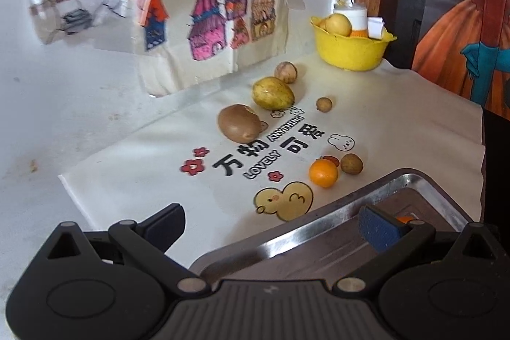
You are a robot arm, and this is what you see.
Could the gripper sweep through the whole right half of the photo and hit the part of the yellow bowl located at (357, 54)?
=> yes
For a viewer looking at a mirror reflection of this photo, which item sits on the right-hand side, the brown kiwi-like fruit located at (239, 123) or the small orange located at (323, 173)?
=> the brown kiwi-like fruit
If the small orange located at (323, 173) is dragged toward the brown kiwi-like fruit located at (239, 123), which side of the small orange located at (323, 173) trails, right or left?
=> right
